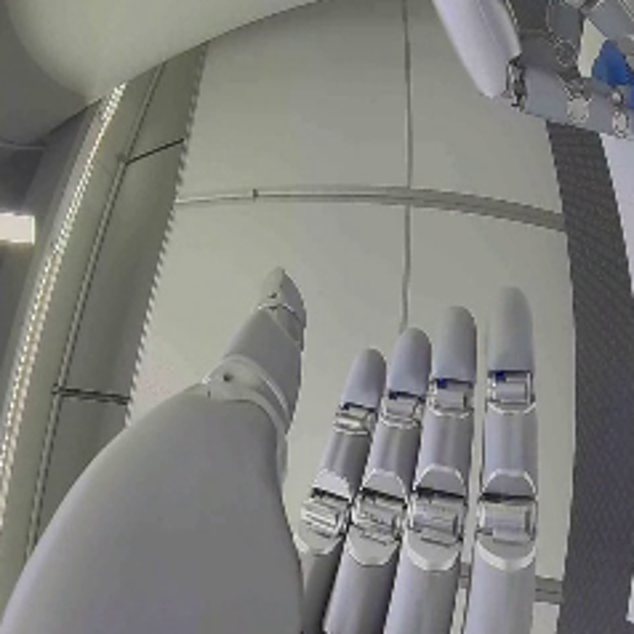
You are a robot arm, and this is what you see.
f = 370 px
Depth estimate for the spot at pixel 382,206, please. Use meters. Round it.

1.1 m

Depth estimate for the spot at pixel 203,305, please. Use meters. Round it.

1.1 m

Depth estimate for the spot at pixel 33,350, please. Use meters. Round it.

1.2 m

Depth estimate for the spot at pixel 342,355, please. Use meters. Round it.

1.0 m

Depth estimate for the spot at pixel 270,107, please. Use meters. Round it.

1.3 m

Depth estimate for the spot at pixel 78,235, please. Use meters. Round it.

1.6 m

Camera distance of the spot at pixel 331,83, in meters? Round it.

1.3 m

